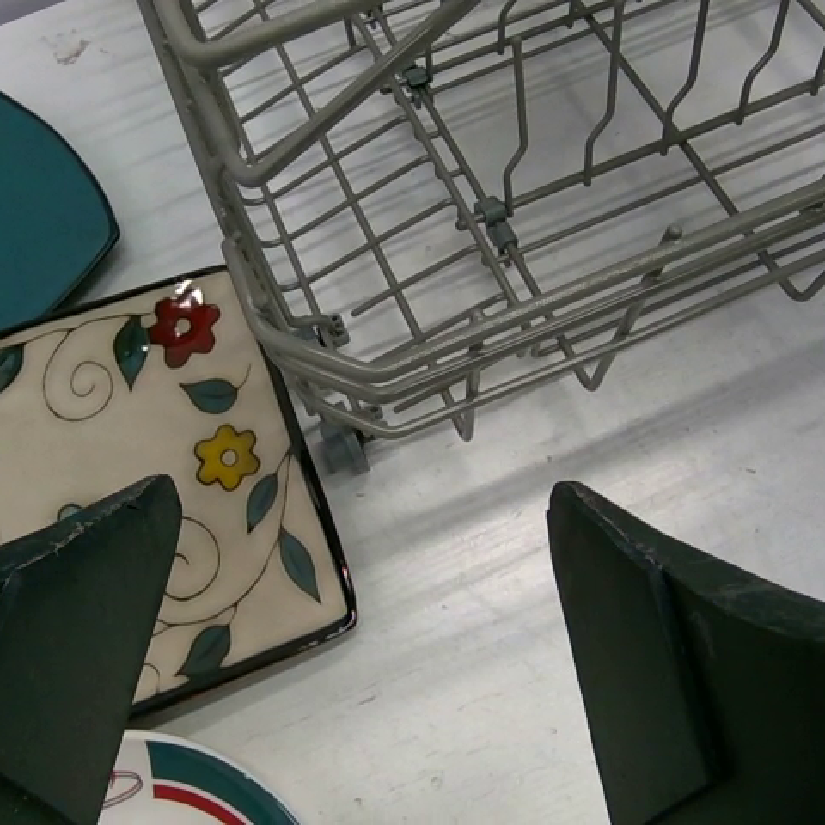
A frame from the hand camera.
Query: Sideways distance, fingertips to the dish rack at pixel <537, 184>? Answer in a sentence.
Result: The sideways correction needed to align the end effector with the dish rack is 9.0 cm to the right.
Query: Is the gap between the fingertips and the speckled plate at pixel <169, 781> smaller than 40 cm?
Result: yep
Query: Robot self-check: advance 50 cm in gripper direction; still short of the dish rack?
Result: nope
